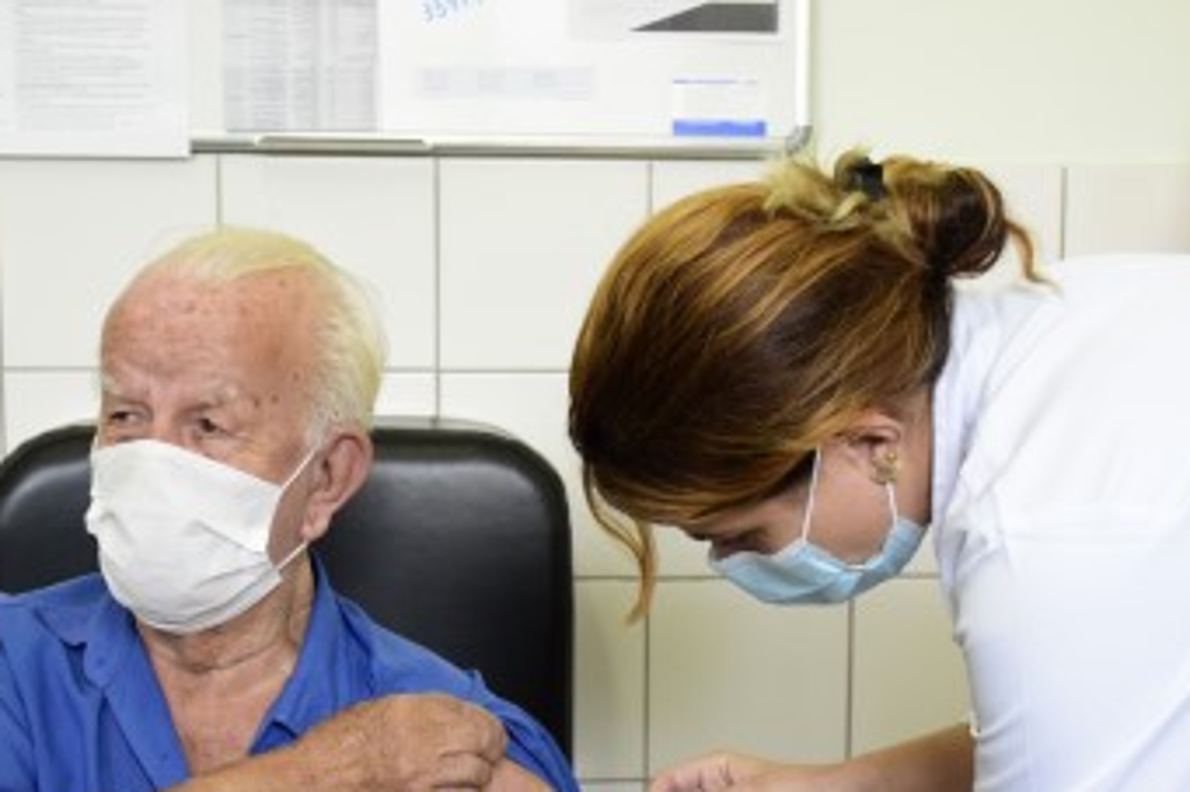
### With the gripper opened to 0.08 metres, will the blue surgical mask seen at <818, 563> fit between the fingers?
No.

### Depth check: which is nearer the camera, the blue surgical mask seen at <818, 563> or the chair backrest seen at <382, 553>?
The blue surgical mask is nearer.

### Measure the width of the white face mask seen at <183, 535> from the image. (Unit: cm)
Roughly 15.8 centimetres.

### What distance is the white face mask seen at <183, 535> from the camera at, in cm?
Close to 197.0 centimetres.

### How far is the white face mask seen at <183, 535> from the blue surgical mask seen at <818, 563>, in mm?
About 476 millimetres apart.

